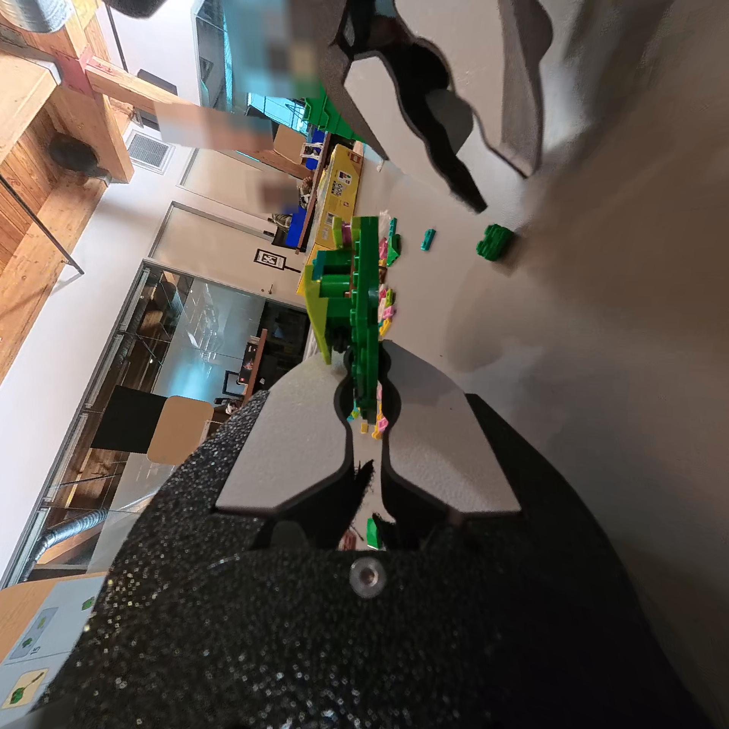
Along the viewing direction, how far away is the point at (x=525, y=270) in meters? -> 0.14 m.
Now find how far the point at (x=482, y=524) is from the point at (x=85, y=271). [meters] -> 4.82 m.
camera to the point at (x=191, y=8) longer than camera to the point at (x=586, y=57)? (yes/no) -> Yes.
dist the point at (x=191, y=8) to the point at (x=47, y=124) in meters? -> 1.99 m.
